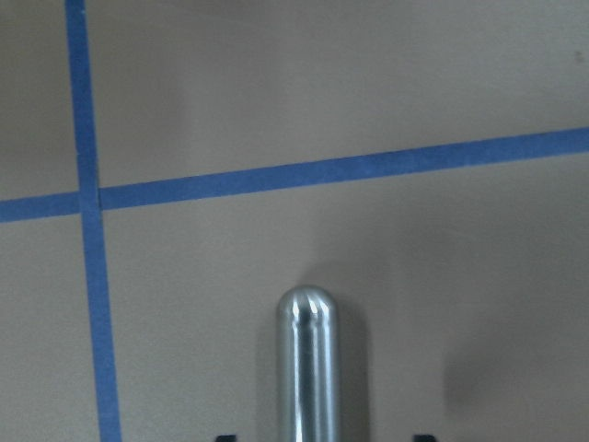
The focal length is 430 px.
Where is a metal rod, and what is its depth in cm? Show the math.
Pixel: (307, 312)
Opposite edges: (279, 364), (338, 363)
Size in the image = √((338 - 279)² + (364 - 363)²) = 59 px
Physical size ≈ 2.3 cm
Depth = focal length · physical size / size in the image = 430 · 2.3 / 59 = 16.8 cm
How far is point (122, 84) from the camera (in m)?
0.187
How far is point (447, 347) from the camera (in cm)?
16.9
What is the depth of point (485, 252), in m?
0.168
